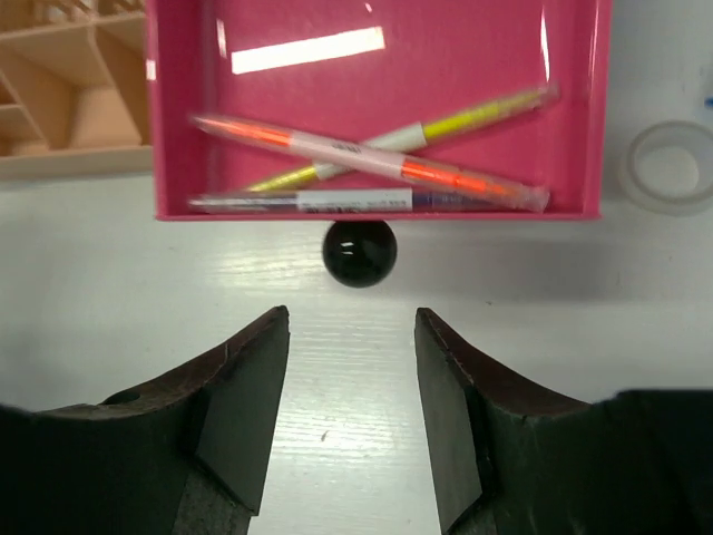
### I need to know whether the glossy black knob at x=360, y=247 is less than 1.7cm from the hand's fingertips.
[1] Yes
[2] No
[2]

